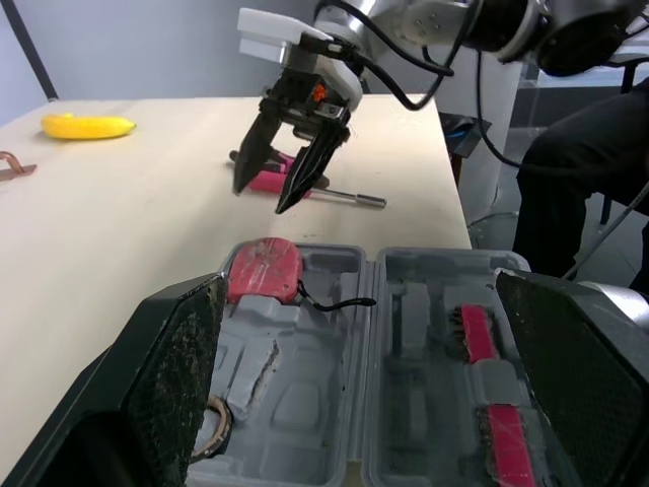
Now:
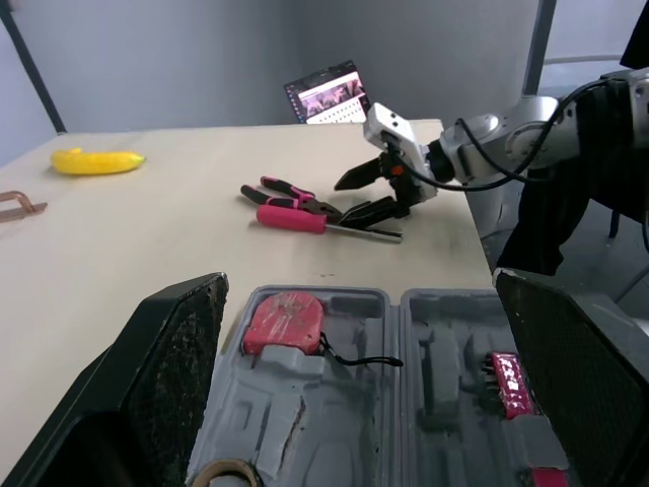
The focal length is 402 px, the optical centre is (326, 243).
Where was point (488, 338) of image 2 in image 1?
[459, 292]
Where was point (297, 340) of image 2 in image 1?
[274, 291]
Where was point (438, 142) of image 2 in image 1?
moved
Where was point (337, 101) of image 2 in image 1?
hidden
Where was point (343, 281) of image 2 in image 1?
[324, 241]
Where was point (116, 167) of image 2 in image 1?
[106, 132]
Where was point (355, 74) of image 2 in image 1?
hidden
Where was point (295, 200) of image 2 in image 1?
[282, 165]
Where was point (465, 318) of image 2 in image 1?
[439, 274]
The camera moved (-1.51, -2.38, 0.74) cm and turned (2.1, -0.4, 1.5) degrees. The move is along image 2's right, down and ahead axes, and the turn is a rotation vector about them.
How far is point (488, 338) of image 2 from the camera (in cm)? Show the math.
In image 1: (459, 292)
Lens distortion: small
Corrected for the turn = (459, 292) rotated by (-2.1, 0.4, -1.5) degrees = (464, 304)
Shift in y = 304 - 338 = -34 px
Pixels from centre = 304 - 243 = 61 px
Depth = (focal length * move down - pixels from centre * move ahead) / shift = (402 * (-2.38) - 61 * 0.74) / (-34) = (-956.76 - 45.14) / (-34) = -1001.9 / (-34) = 29.5 cm
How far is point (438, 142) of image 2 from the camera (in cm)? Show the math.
In image 1: it moved, so can't triangulate
Estimated depth: about 41.4 cm
